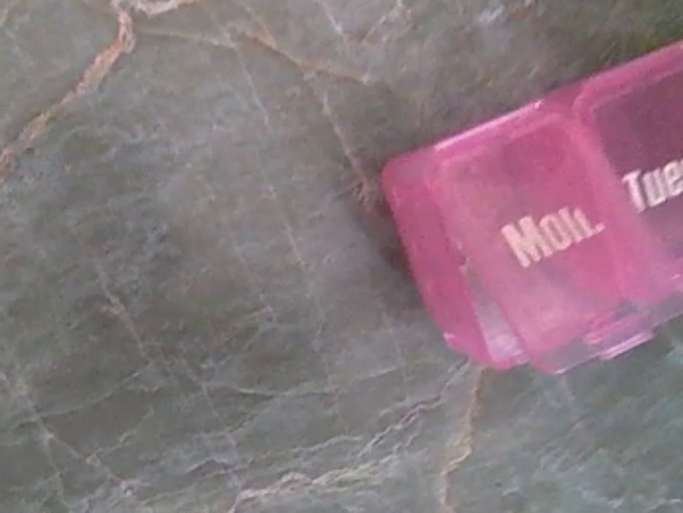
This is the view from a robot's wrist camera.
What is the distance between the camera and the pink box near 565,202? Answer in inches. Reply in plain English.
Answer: The z-distance from the camera to the pink box near 565,202 is 5.4 in.
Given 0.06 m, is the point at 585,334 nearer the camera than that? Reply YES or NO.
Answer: NO.
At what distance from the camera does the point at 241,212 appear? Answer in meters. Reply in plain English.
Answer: The distance from the camera to the point at 241,212 is 0.139 m.
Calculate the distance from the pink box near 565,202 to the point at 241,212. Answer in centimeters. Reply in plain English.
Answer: Taking depth into account, the pink box near 565,202 and the point at 241,212 are 5.5 cm apart.
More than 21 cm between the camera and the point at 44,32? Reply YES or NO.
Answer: NO.
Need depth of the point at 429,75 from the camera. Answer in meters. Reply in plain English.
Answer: The z-distance from the camera to the point at 429,75 is 0.149 m.
